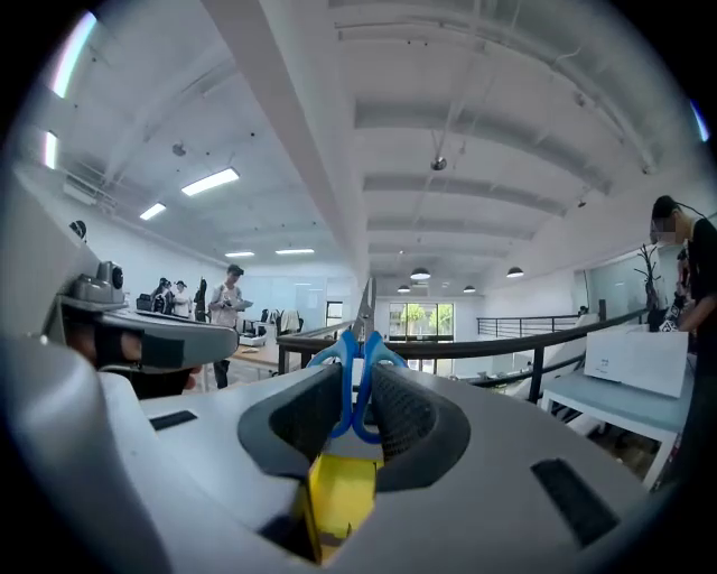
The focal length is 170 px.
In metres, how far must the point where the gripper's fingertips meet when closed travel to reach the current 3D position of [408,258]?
6.24

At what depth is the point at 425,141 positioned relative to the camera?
2031mm

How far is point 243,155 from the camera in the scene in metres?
2.12

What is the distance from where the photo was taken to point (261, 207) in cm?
362.7

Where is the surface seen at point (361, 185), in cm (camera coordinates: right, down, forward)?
(5.1, -193.8, 306.7)

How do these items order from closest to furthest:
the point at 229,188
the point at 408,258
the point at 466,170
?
the point at 466,170 < the point at 229,188 < the point at 408,258

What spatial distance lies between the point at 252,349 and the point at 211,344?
1.57m

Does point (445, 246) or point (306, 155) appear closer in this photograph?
point (306, 155)

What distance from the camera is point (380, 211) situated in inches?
155.67

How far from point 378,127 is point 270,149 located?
1.72m

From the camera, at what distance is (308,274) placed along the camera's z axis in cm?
565.7

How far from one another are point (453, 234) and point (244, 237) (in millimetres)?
6597

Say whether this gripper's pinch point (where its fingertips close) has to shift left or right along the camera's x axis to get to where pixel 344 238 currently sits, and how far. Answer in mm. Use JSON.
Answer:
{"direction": "left", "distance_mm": 184}

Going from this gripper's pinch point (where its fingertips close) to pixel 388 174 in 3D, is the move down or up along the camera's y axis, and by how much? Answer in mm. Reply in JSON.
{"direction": "up", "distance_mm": 2111}

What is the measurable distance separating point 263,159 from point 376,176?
2.07m

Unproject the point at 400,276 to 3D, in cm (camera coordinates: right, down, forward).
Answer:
(167.4, -29.6, 665.6)

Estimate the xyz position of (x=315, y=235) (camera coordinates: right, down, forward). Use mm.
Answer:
(-1342, -1479, 5047)

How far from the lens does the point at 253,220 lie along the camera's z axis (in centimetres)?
411.6

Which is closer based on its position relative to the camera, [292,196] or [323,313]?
[292,196]

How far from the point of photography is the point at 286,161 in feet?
7.93

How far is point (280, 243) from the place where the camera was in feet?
18.14

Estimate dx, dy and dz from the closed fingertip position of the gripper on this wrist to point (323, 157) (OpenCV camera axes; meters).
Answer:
(-0.240, -0.933, 0.902)

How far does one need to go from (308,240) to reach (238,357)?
472.3 cm

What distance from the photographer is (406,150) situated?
7.415 feet

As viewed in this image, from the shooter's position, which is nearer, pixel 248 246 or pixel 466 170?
pixel 466 170

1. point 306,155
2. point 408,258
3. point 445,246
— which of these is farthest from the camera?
point 408,258

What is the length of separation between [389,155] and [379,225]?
2089mm
